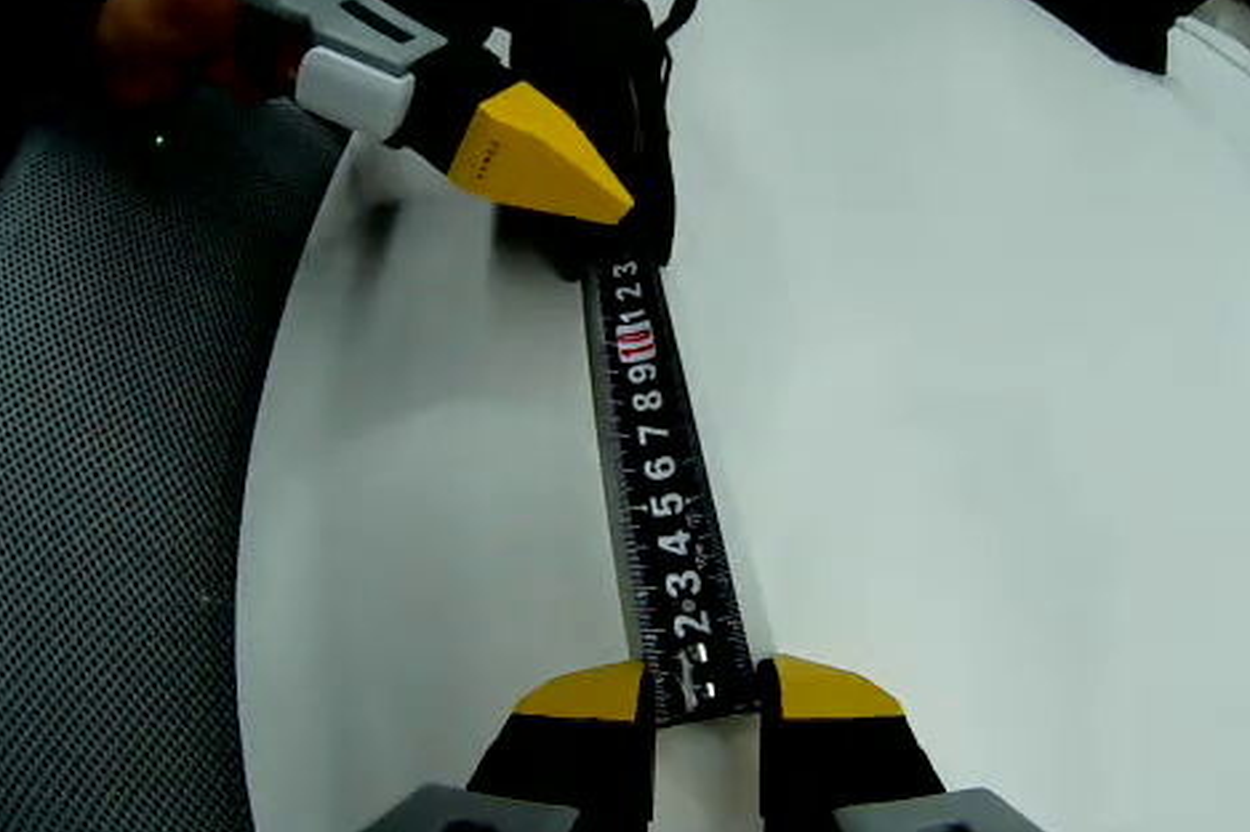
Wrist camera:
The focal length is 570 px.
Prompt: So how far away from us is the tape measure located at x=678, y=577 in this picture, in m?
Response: 0.116 metres

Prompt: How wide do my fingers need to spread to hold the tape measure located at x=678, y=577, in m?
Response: 0.023 metres

